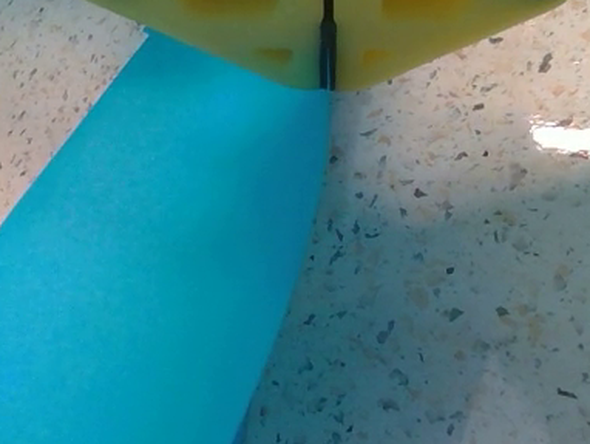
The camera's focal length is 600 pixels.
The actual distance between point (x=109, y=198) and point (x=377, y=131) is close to three inches.
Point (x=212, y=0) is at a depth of three inches.
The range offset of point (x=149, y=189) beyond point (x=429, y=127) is one inch.
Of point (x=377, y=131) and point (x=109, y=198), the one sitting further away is point (x=109, y=198).
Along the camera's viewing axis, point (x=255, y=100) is six inches out.
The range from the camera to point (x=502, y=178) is five inches.
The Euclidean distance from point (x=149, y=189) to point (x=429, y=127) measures three inches.
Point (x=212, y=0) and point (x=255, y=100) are three inches apart.
